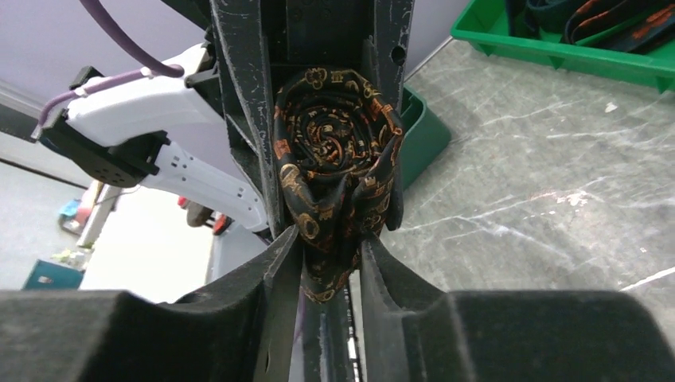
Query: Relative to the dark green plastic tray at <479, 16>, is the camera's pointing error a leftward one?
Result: Yes
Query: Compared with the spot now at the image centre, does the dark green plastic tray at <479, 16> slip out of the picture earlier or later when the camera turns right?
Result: Later
